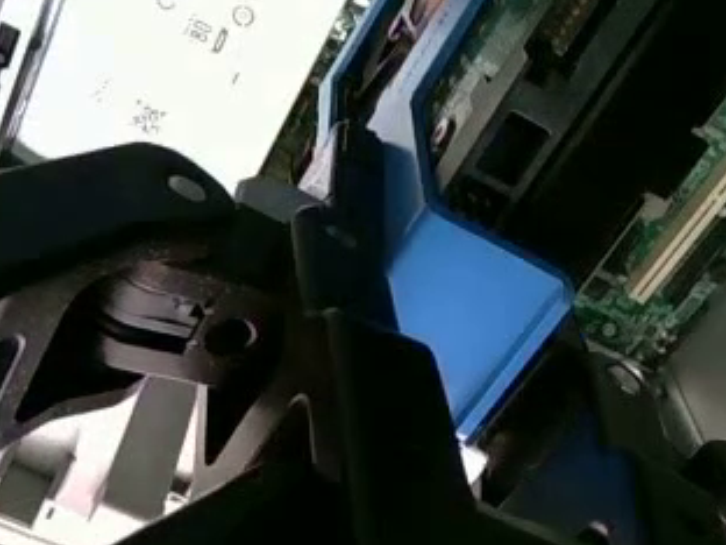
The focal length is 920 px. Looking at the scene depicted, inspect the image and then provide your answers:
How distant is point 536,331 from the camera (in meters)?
0.127

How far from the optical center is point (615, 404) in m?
0.120

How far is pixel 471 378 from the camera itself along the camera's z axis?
0.130 m

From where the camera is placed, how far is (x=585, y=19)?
12.1 cm

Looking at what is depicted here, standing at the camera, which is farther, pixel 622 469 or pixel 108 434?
pixel 108 434

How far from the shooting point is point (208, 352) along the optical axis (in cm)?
11.0

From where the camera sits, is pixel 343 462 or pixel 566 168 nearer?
pixel 343 462

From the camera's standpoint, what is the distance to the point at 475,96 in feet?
0.445

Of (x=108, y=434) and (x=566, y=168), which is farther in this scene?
(x=108, y=434)

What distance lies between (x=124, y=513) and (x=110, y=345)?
0.324 m

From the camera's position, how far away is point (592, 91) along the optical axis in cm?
12.3

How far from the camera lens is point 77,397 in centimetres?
10.2

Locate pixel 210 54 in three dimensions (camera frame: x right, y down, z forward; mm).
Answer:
(-48, -68, 289)

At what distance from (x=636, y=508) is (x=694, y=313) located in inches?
16.82

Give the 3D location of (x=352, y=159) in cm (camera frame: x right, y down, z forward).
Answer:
(-0.2, -1.8, 15.0)

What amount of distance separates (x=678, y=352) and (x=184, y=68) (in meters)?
0.327

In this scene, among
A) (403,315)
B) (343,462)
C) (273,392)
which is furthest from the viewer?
(403,315)

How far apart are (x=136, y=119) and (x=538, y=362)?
204 millimetres

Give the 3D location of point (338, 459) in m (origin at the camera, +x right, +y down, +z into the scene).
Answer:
(-0.002, 0.017, 0.081)

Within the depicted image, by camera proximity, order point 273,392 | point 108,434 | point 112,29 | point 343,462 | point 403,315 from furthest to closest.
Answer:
1. point 108,434
2. point 112,29
3. point 403,315
4. point 273,392
5. point 343,462

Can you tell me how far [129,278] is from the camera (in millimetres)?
103

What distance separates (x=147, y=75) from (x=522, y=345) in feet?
0.661

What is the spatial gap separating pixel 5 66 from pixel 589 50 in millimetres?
215
